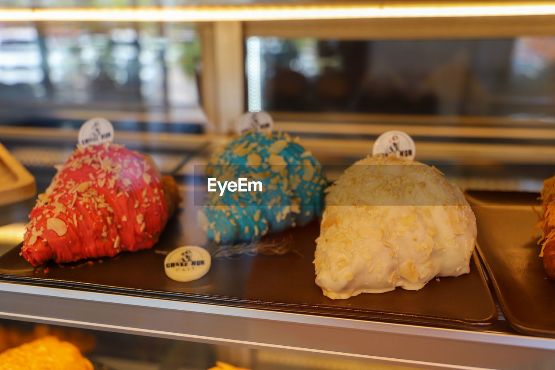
What is the depth value of point <279, 301>?
Answer: roughly 14.4 in
The blue croissant near <277, 186> is how far from the camera?
Answer: roughly 17.5 in
So how far away from us is the white circular badge near <187, 263> in this picture?
Answer: roughly 15.8 in
If you stretched a string from the blue croissant near <277, 186> straight to point <193, 191>, how long would it be?
Answer: roughly 4.1 in
how far between the white circular badge near <187, 263> and point <53, 1>
Answer: roughly 9.0 in
Depth to point <53, 1>, please.
Answer: roughly 18.3 in
Depth estimate for point <193, 191>, please.
Answer: roughly 20.5 in
distance from camera to point <263, 220>?
Answer: roughly 17.3 in
